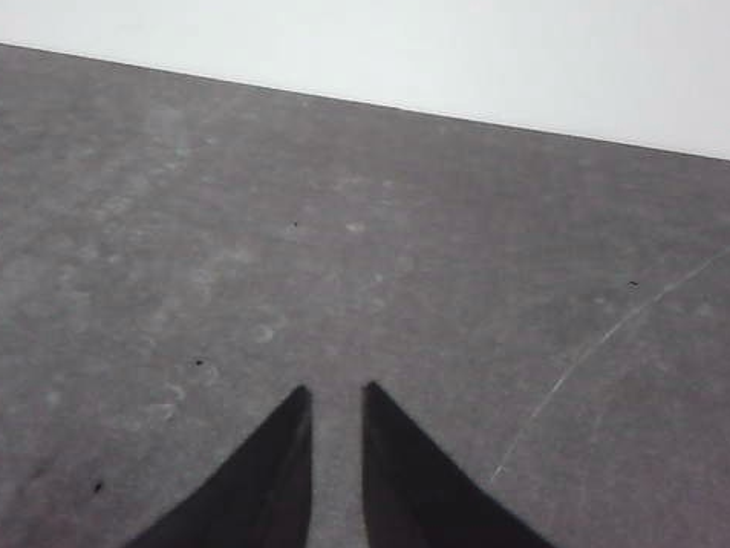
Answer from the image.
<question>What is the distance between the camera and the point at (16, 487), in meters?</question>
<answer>0.262 m.</answer>
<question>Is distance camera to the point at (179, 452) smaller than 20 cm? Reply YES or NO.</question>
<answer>NO.</answer>
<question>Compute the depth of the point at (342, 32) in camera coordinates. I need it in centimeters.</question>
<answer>68.5 cm.</answer>
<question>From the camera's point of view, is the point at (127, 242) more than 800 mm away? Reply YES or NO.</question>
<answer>NO.</answer>
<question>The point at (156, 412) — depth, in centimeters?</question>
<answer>30.5 cm.</answer>
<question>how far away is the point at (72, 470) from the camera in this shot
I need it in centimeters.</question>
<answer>27.2 cm.</answer>
